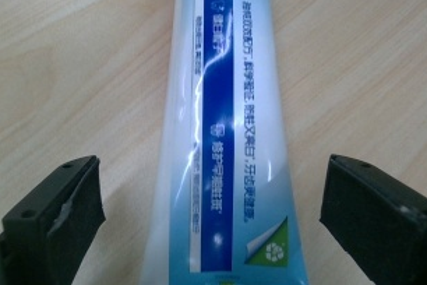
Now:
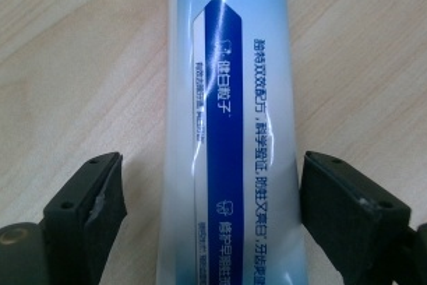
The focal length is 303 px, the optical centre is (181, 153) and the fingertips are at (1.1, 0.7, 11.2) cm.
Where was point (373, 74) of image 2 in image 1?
[345, 57]
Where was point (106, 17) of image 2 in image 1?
[125, 7]
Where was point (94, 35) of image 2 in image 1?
[114, 18]
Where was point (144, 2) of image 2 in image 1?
out of view
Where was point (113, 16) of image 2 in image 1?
[130, 6]
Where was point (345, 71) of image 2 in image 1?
[321, 54]
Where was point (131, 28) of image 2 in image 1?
[145, 15]
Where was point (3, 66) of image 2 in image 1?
[35, 36]
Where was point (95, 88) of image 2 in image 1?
[110, 56]
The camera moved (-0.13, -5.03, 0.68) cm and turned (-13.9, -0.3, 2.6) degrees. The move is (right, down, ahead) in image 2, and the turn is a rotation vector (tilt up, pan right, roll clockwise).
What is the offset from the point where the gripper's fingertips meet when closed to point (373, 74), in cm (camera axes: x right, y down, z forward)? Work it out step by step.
Match in image 1: (345, 57)
Lens distortion: small
Without the rotation = (345, 57) rotated by (13.9, 0.3, -2.6) degrees = (360, -42)
Shift in y = -42 - 74 = -116 px
Pixels from centre = -42 - 153 = -195 px
Depth = (focal length * move down - pixels from centre * move ahead) / shift = (303 * (-5.03) - (-195) * 0.68) / (-116) = (-1524.09 - (-132.6)) / (-116) = -1391.49 / (-116) = 12.0 cm
Right of the camera = (x - centre x) * depth / focal length = (373 - 181) * 12.0 / 303 = 7.6 cm
Down from the camera = (y - centre y) * depth / focal length = (74 - 153) * 12.0 / 303 = -3.1 cm
From the fingertips = (right, down, depth) - fingertips = (7.6, -3.1, 12.0) - (1.1, 0.7, 11.2) = (6.5, -3.8, 0.8) cm
Between the fingers? no
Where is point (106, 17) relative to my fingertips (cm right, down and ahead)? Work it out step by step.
Match in image 1: (125, 7)
Lens distortion: small
Without the rotation = (125, 7) rotated by (13.9, 0.3, -2.6) degrees = (108, -94)
Shift in y = -94 - 17 = -111 px
Pixels from centre = -94 - 153 = -247 px
Depth = (focal length * move down - pixels from centre * move ahead) / shift = (303 * (-5.03) - (-247) * 0.68) / (-111) = (-1524.09 - (-167.96)) / (-111) = -1356.13 / (-111) = 12.2 cm
Right of the camera = (x - centre x) * depth / focal length = (106 - 181) * 12.2 / 303 = -3.0 cm
Down from the camera = (y - centre y) * depth / focal length = (17 - 153) * 12.2 / 303 = -5.5 cm
From the fingertips = (right, down, depth) - fingertips = (-3.0, -5.5, 12.2) - (1.1, 0.7, 11.2) = (-4.1, -6.2, 1.0) cm
Between the fingers? no
